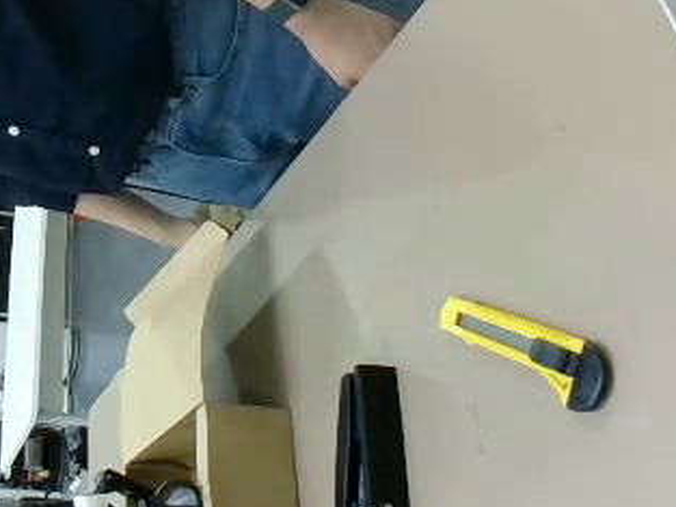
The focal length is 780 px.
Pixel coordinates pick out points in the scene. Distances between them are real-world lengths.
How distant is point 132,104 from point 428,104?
0.368 metres

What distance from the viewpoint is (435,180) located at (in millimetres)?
561

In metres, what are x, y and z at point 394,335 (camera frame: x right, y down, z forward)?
(0.043, 0.060, 0.580)

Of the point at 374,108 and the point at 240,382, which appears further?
the point at 240,382

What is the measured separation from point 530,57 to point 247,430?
0.390 m

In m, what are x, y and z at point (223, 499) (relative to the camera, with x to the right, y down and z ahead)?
(-0.092, 0.203, 0.617)

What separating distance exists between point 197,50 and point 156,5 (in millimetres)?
71

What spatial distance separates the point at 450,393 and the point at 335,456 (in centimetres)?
11.2

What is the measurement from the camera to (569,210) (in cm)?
44.5

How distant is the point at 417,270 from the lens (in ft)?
1.858

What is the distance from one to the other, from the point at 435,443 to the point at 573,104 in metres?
0.239

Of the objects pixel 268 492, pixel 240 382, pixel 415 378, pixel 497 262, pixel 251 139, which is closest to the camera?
pixel 497 262

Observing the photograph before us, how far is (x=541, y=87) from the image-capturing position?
0.479 metres

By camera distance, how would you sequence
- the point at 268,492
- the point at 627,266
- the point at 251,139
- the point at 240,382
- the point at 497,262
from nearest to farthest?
the point at 627,266 → the point at 497,262 → the point at 268,492 → the point at 240,382 → the point at 251,139

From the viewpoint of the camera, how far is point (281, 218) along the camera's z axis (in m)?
0.766

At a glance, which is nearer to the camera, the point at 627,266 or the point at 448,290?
the point at 627,266

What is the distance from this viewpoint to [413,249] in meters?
0.573

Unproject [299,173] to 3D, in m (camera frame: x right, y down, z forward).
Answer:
(-0.036, -0.077, 0.751)

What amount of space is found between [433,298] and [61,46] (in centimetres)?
45.9

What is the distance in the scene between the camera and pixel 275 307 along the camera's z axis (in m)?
0.750

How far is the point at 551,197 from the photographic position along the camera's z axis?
18.04 inches

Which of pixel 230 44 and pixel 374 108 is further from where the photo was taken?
pixel 230 44

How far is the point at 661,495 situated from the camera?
0.356 m
